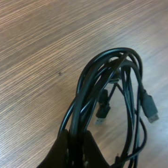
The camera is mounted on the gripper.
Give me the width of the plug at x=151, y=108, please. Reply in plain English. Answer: The physical width of the plug at x=151, y=108 comes out to 0.014 m.
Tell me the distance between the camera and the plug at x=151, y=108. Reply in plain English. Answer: The range from the camera to the plug at x=151, y=108 is 0.168 m.
